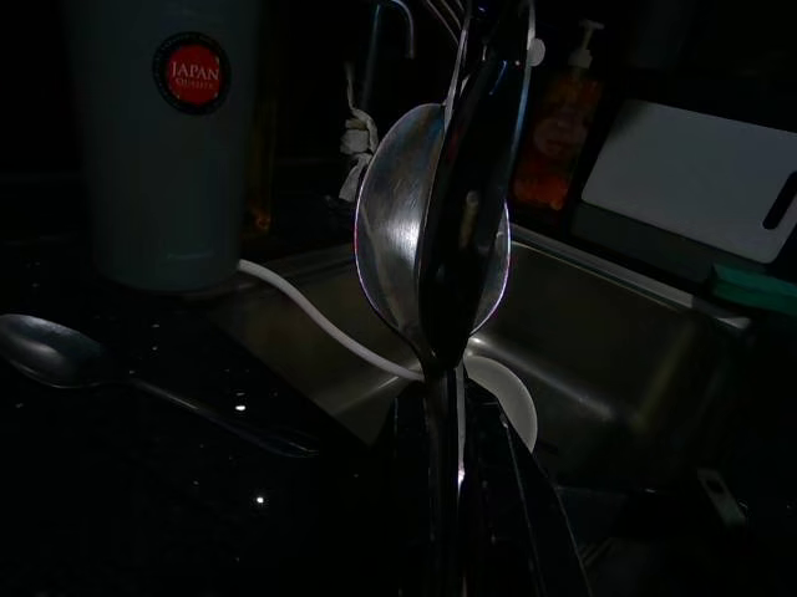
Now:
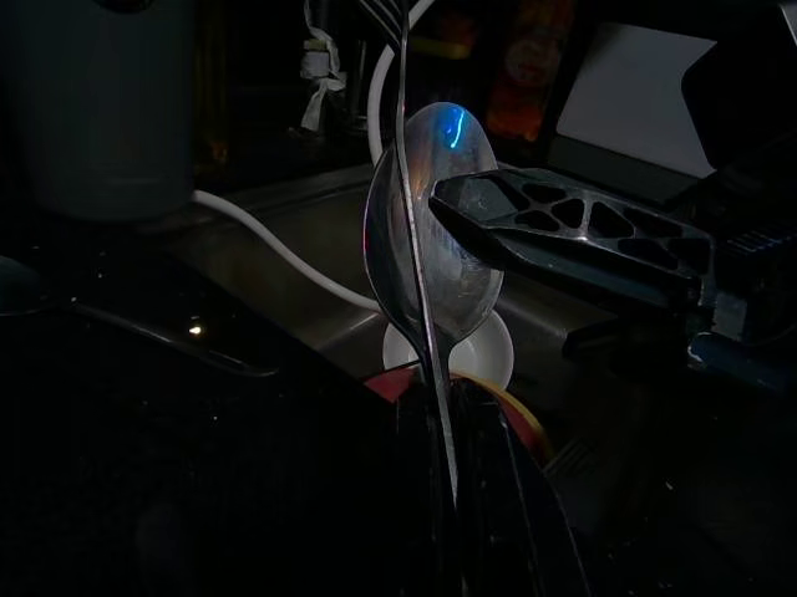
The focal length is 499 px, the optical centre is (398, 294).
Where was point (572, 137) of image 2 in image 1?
[596, 205]
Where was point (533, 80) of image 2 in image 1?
[559, 153]
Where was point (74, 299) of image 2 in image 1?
[131, 372]
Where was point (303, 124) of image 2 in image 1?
[340, 196]
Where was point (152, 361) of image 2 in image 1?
[201, 438]
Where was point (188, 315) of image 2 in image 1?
[234, 391]
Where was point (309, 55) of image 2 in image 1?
[349, 132]
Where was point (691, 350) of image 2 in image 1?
moved
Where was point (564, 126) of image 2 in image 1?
[588, 195]
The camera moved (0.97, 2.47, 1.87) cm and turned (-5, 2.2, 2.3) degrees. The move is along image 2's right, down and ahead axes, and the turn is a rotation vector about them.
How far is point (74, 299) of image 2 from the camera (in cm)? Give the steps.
Same point in image 1: (131, 372)
Lens distortion: small
Without the rotation = (131, 372) rotated by (5, -2.2, -2.3) degrees = (111, 340)
Disparity in y = 340 − 299 = 41 px
Pixels from centre = 340 − 294 = 46 px
Depth = (focal length × move down − pixels from centre × move ahead) ÷ disparity = (499 × 2.47 − 46 × 1.87) ÷ 41 = (1232.53 − 86.02) ÷ 41 = 1146.51 ÷ 41 = 28.0 cm
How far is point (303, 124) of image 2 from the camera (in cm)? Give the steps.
Same point in image 1: (340, 196)
Lens distortion: small
Without the rotation = (340, 196) rotated by (5, -2.2, -2.3) degrees = (314, 152)
Disparity in y = 152 − 124 = 28 px
Pixels from centre = 152 − 294 = -142 px
Depth = (focal length × move down − pixels from centre × move ahead) ÷ disparity = (499 × 2.47 − (-142) × 1.87) ÷ 28 = (1232.53 − (-265.54)) ÷ 28 = 1498.07 ÷ 28 = 53.5 cm
